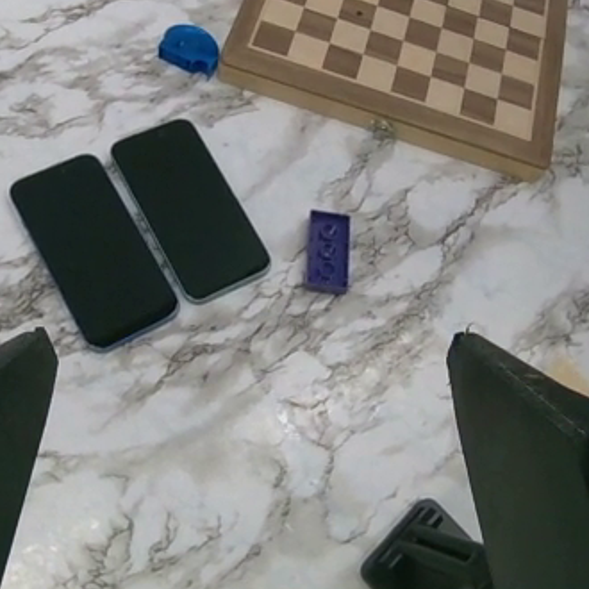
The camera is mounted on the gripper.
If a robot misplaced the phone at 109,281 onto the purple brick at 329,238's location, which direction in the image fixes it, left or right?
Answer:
Left
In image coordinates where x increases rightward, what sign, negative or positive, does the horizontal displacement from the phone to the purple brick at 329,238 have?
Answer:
Positive
